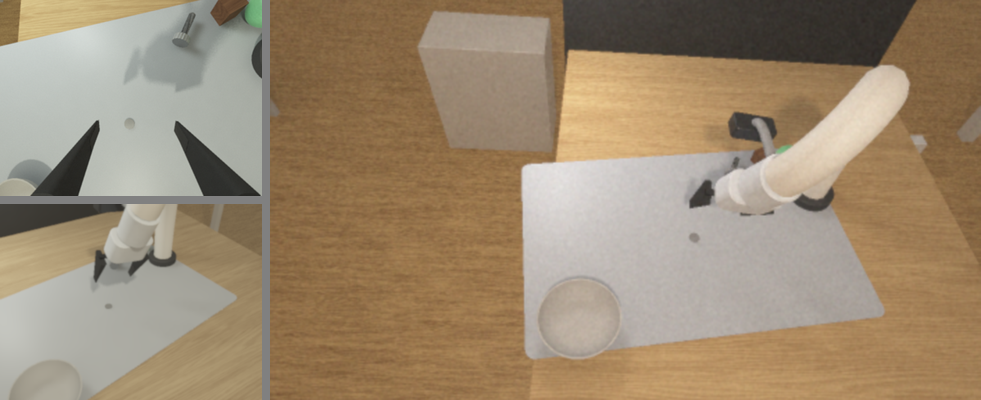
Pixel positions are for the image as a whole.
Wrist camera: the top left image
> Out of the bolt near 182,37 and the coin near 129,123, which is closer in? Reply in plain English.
The bolt, by the look of it.
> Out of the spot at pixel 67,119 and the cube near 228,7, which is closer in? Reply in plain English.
The cube near 228,7, by the look of it.
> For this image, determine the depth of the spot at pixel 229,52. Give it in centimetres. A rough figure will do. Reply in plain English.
It's roughly 21 cm from the lens.
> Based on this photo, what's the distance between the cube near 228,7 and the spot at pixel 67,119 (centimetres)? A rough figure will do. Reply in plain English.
It comes to 34 cm.
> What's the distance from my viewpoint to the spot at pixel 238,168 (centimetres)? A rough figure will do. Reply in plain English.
Close to 20 cm.
